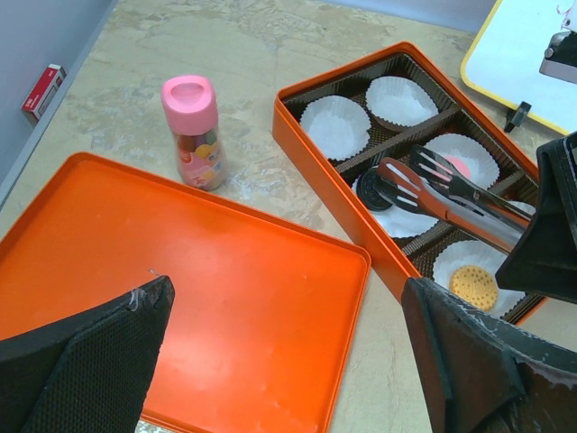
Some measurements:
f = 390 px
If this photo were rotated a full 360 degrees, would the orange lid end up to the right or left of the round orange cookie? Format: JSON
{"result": "left"}
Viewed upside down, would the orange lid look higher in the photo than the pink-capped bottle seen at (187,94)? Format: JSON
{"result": "yes"}
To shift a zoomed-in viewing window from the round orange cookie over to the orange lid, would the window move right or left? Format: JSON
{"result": "left"}
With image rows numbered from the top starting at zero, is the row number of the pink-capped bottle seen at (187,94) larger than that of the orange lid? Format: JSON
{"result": "no"}
